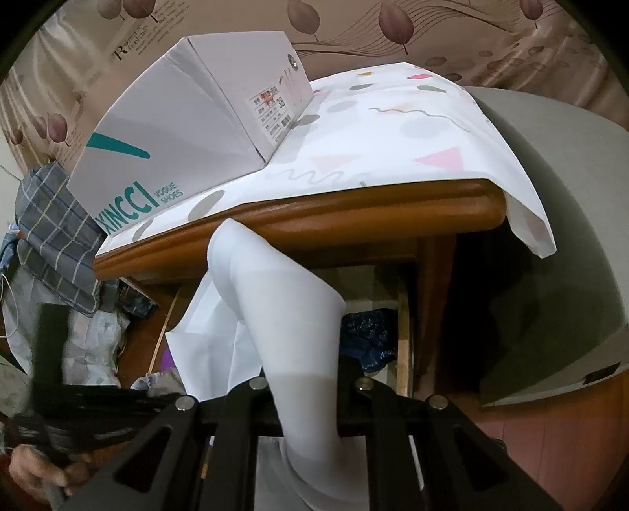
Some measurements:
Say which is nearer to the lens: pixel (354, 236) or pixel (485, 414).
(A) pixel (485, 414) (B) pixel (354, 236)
(B) pixel (354, 236)
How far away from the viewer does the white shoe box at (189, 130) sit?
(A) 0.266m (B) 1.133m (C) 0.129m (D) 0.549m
(C) 0.129m
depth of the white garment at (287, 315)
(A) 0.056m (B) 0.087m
(B) 0.087m
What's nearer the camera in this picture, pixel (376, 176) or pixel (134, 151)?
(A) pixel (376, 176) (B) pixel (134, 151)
(A) pixel (376, 176)
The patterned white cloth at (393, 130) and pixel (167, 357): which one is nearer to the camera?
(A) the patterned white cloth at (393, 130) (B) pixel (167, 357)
(A) the patterned white cloth at (393, 130)
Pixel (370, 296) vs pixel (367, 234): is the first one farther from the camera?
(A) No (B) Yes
(B) Yes
